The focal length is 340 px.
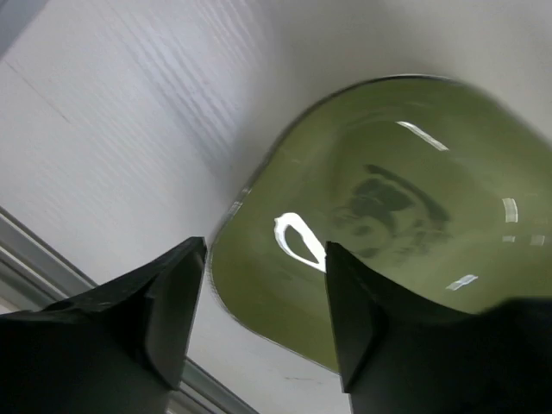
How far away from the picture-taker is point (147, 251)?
0.665 ft

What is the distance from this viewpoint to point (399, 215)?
16.5cm

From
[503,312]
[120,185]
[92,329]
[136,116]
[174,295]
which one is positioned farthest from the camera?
[120,185]

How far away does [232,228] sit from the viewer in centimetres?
17.9

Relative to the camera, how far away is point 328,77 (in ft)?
0.447

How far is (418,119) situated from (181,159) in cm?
10.9

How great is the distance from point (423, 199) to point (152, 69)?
13.5 centimetres

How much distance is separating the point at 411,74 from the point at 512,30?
3.6 centimetres

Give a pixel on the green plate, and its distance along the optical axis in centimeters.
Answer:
[397, 216], 16.5 centimeters

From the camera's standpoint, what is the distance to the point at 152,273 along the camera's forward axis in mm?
99

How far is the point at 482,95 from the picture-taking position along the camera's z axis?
0.133 meters

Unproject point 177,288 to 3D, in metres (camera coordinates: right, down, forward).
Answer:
(-0.033, 0.026, 0.111)

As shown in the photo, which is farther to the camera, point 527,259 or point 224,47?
point 527,259

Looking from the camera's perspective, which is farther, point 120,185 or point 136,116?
point 120,185

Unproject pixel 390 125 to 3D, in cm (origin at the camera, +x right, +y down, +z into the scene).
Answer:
(4.8, -3.6, 14.2)

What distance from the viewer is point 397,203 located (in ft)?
0.529

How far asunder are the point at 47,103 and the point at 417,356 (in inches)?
7.21

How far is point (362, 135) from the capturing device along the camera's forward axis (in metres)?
0.146
